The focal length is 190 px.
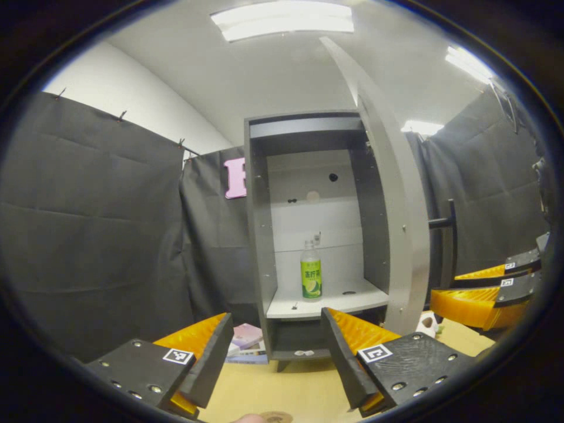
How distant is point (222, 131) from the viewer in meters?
2.231

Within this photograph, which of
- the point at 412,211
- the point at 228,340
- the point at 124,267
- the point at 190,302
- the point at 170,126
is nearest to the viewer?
the point at 228,340

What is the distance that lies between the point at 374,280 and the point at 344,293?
0.121 metres

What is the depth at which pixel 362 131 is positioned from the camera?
0.494 m

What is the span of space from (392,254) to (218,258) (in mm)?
901

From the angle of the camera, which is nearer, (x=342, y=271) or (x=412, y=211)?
(x=412, y=211)

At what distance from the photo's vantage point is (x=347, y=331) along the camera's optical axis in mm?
94

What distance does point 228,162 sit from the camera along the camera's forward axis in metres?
1.187

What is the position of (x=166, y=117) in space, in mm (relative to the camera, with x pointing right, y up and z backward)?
(-965, 925, -1187)

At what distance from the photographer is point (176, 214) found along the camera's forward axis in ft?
3.493

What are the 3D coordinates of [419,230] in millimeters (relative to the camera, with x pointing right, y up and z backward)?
(271, -39, -295)

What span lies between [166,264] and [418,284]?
3.694 feet

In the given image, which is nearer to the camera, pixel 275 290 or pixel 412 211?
pixel 412 211

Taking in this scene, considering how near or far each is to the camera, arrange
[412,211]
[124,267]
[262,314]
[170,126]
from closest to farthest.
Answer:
[412,211]
[262,314]
[124,267]
[170,126]

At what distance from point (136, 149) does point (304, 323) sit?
1.318 meters

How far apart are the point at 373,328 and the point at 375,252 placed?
1.729 feet

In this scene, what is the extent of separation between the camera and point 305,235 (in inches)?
27.93

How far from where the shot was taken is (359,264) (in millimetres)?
672

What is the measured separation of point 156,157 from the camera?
954 mm

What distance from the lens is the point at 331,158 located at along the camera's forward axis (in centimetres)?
73.9

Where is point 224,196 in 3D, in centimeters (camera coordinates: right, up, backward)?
(-35.9, 10.7, -112.5)

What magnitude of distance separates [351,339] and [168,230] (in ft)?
3.751
